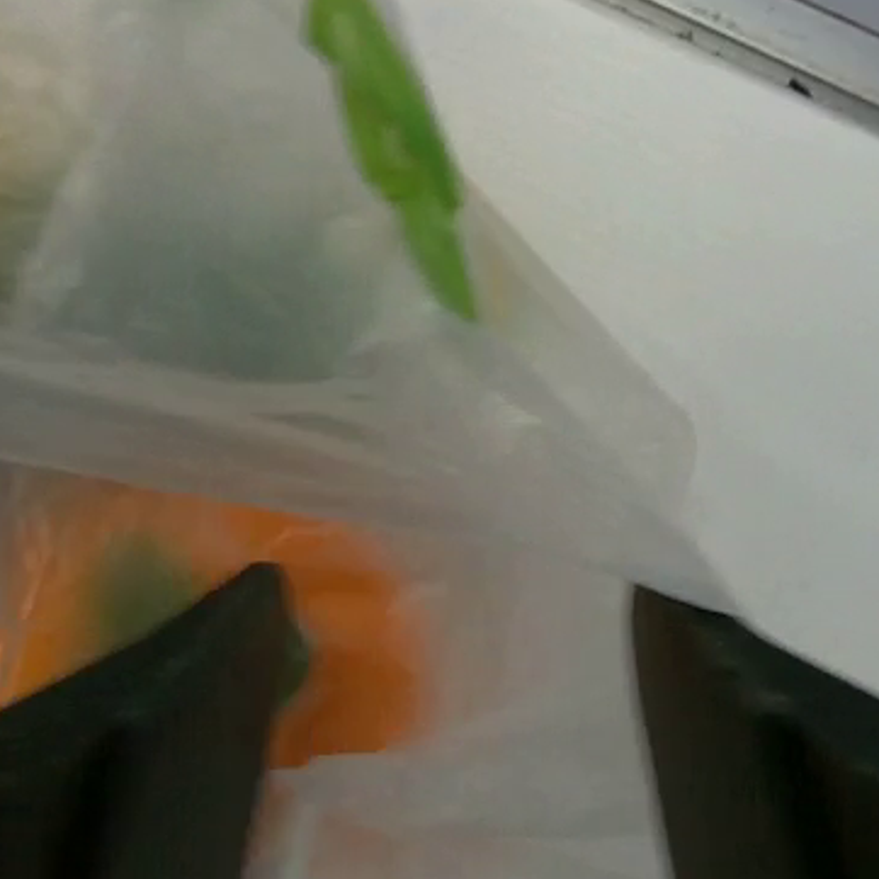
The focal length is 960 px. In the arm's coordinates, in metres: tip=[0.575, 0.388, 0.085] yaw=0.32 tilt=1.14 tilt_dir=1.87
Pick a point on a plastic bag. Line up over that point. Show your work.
Plastic bag: at (173, 333)
Going straight down, the gripper lands at: (449, 618)
Offset right in the image ≈ -0.058 m
Offset up in the image ≈ 0.058 m
Image right, in the arm's axes = (cos(yaw), sin(yaw)) = (cos(0.32), sin(0.32)) = (0.949, 0.315)
Image up, in the arm's axes = (-sin(yaw), cos(yaw)) = (-0.315, 0.949)
Move = offset right × image right + offset up × image up = -0.058 × (0.949, 0.315) + 0.058 × (-0.315, 0.949) = (-0.073, 0.037) m
Goal = tip + move = (0.575, 0.388) + (-0.073, 0.037) = (0.502, 0.425) m
Distance to move = √((-0.073)² + 0.037²) = 0.082 m
Already lined up (within 0.02 m)? 0.082 ≥ 0.02, so no
